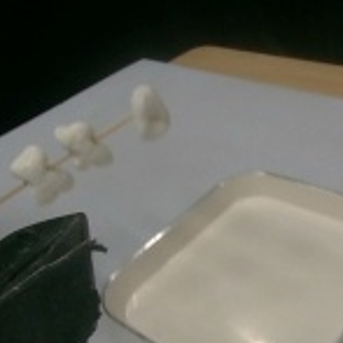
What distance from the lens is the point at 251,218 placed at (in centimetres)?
35.6

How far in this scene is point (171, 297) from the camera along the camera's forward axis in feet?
1.044

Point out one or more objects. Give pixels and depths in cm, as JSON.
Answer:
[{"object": "marshmallows", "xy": [80, 143], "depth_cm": 26.0}]

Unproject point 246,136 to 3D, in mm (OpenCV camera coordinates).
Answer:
(67, -32, 455)

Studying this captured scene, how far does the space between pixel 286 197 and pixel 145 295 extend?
0.384 feet

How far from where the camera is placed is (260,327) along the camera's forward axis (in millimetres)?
276

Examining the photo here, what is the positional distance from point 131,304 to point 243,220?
9.6cm

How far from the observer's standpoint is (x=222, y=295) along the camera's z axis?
305 mm

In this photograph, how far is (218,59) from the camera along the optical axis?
2.211 ft

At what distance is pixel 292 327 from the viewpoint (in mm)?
267

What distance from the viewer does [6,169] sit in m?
0.535

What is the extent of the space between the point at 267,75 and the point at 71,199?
27.4 cm

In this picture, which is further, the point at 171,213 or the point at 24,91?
the point at 24,91

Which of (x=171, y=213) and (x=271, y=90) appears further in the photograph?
(x=271, y=90)

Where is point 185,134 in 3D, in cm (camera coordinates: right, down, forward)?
(1.5, -3.5, 49.0)

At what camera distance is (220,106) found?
518 millimetres

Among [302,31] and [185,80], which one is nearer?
[185,80]

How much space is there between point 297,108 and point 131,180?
166 millimetres
